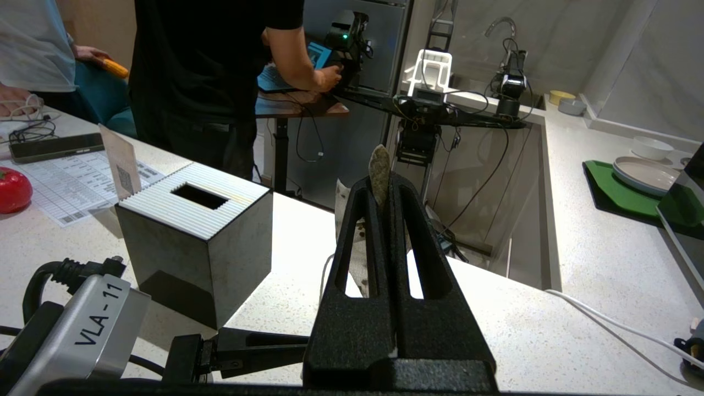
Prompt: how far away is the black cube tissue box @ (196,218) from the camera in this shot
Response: I'd estimate 41.4 centimeters.

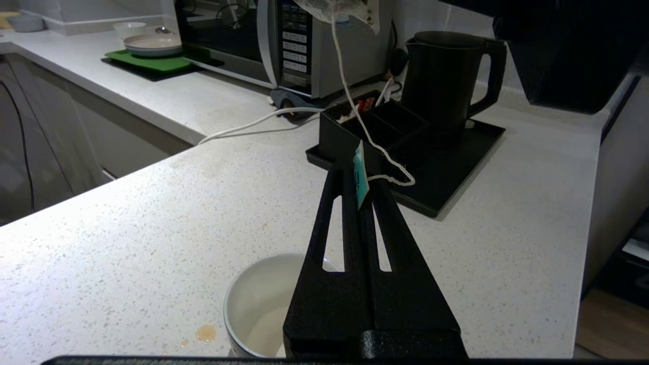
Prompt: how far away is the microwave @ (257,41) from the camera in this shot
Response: I'd estimate 74.2 centimeters.

